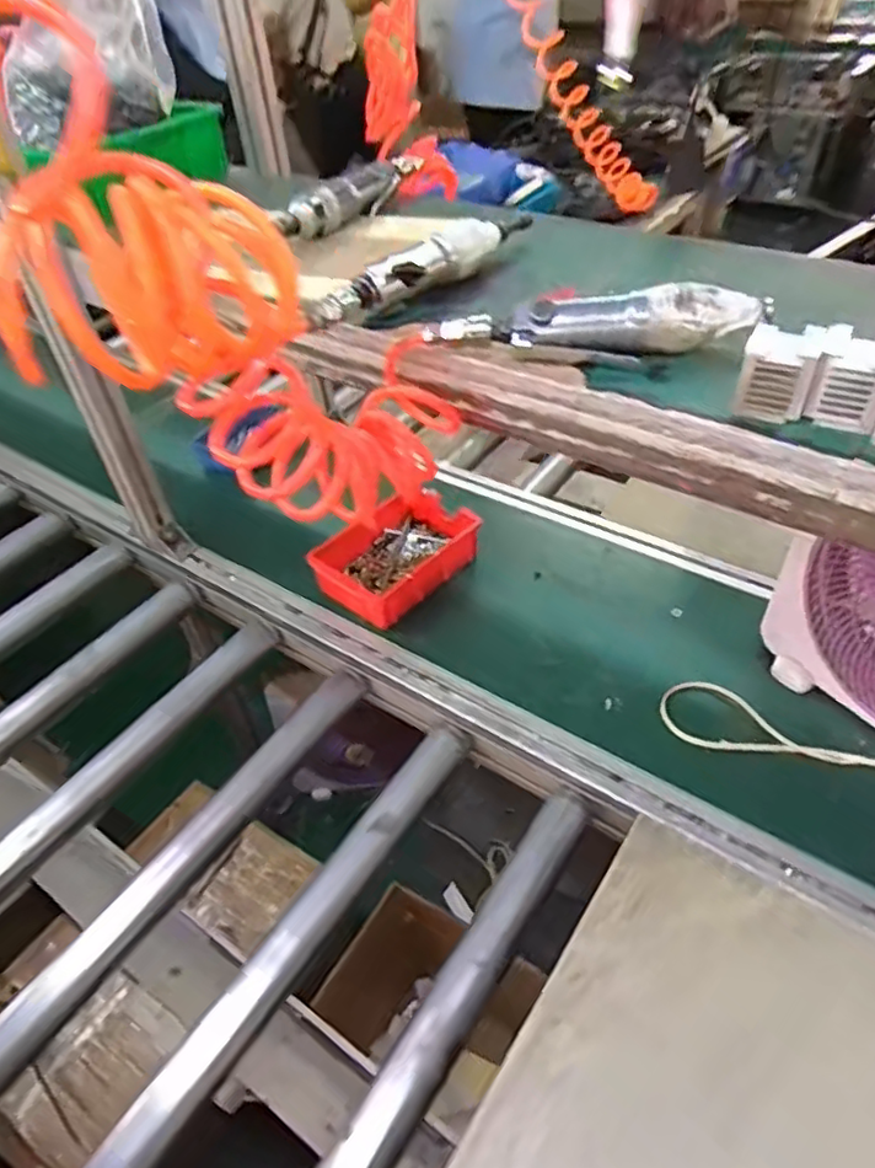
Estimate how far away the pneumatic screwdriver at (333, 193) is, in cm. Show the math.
Edges: (280, 232), (415, 162)
Actual span across the view ~ 16.0 cm
Span in the image = sqrt((415 - 280)**2 + (232 - 162)**2) = 152 px
Focal length ~ 720 px
Depth = focal length * actual span / span in the image = 720 * 16.0 / 152 = 75.8 cm
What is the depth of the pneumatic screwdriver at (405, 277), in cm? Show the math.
Edges: (317, 327), (529, 214)
Actual span across the view ~ 20.2 cm
Span in the image = sqrt((529 - 317)**2 + (327 - 214)**2) = 240 px
Depth = focal length * actual span / span in the image = 720 * 20.2 / 240 = 60.6 cm
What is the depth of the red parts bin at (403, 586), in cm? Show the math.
Edges: (334, 601), (469, 509)
Actual span across the view ~ 21.0 cm
Span in the image = sqrt((469 - 334)**2 + (601 - 509)**2) = 163 px
Depth = focal length * actual span / span in the image = 720 * 21.0 / 163 = 92.8 cm
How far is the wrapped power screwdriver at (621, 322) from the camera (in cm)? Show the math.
Edges: (510, 317), (763, 317)
Actual span across the view ~ 17.9 cm
Span in the image = 763 - 510 = 253 px
Depth = focal length * actual span / span in the image = 720 * 17.9 / 253 = 50.9 cm
